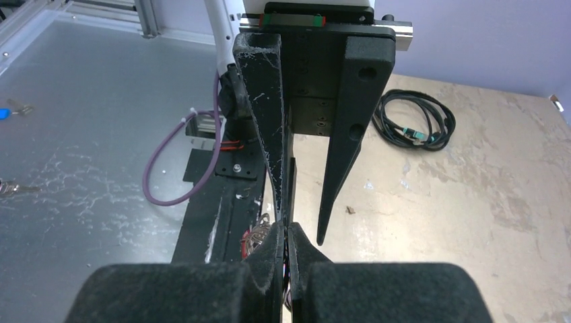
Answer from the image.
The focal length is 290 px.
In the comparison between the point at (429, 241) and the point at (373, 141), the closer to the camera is the point at (429, 241).
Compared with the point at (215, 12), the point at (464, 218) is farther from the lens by 4.4 in.
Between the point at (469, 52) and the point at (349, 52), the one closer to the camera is the point at (349, 52).
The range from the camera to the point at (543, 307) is 16.9 in.
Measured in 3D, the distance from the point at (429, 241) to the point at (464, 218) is 3.5 in.
